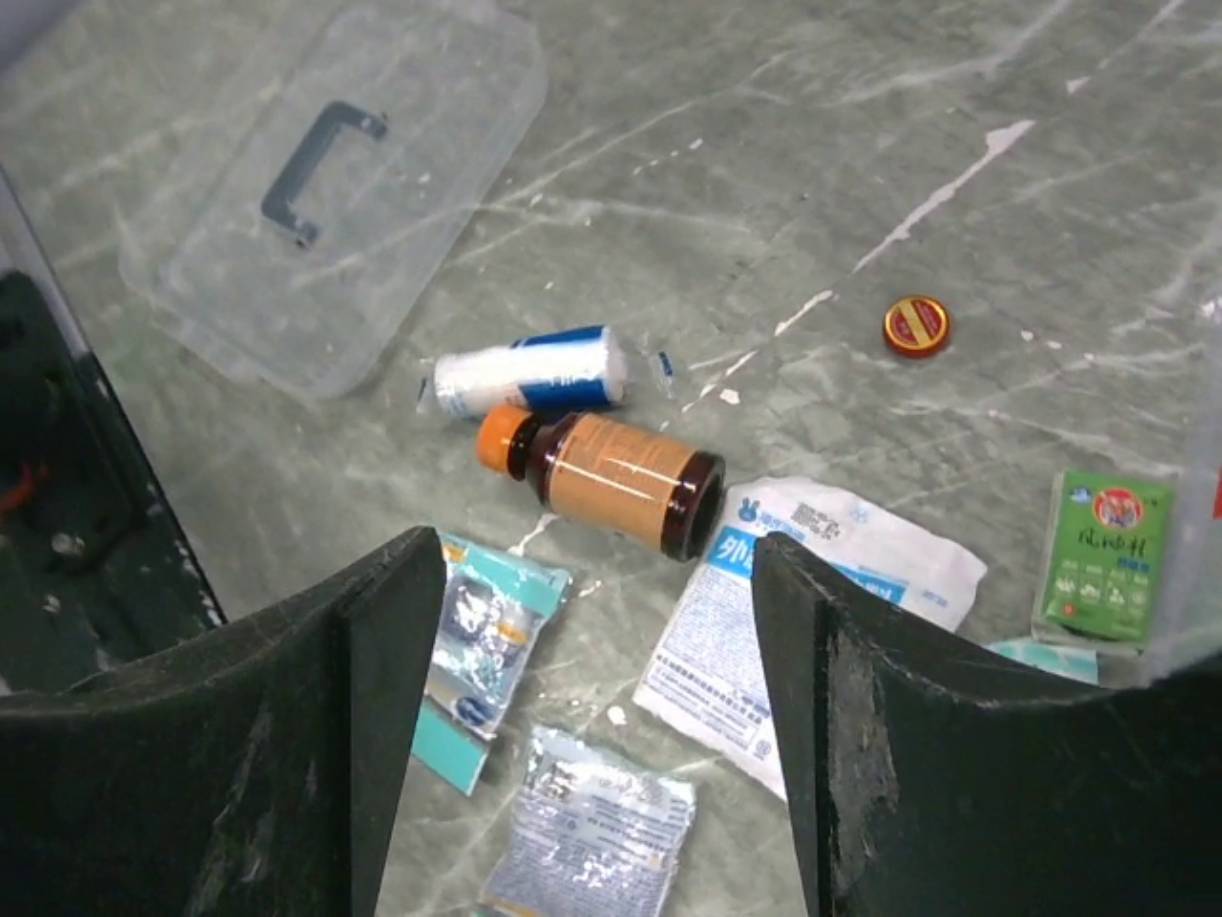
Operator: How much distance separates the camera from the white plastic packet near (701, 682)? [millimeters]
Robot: Somewhere near 287 mm.
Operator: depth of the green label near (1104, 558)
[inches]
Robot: The camera is 10.1 in from the green label near (1104, 558).
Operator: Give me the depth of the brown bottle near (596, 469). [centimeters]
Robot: It's roughly 28.7 cm from the lens.
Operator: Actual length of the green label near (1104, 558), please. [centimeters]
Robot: My estimate is 5.7 cm.
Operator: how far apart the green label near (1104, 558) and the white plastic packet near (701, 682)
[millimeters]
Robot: Roughly 149 mm.
